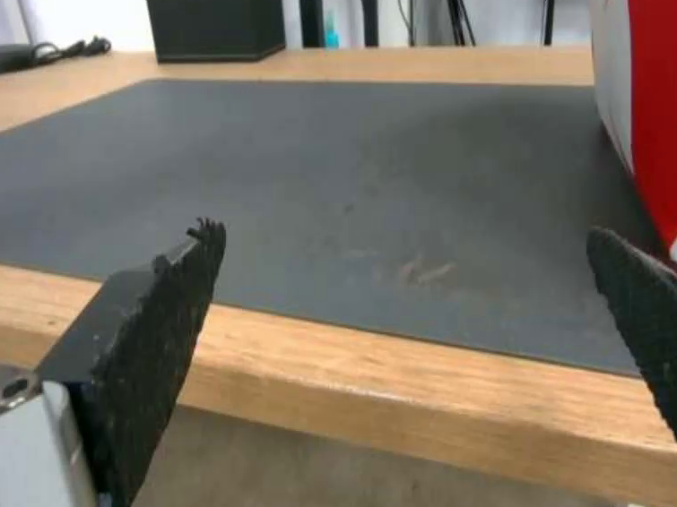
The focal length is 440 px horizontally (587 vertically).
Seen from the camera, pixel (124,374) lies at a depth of 81 mm.
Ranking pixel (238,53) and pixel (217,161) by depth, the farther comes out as pixel (238,53).
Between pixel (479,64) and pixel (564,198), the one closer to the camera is pixel (564,198).
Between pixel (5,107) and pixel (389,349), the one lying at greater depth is pixel (5,107).
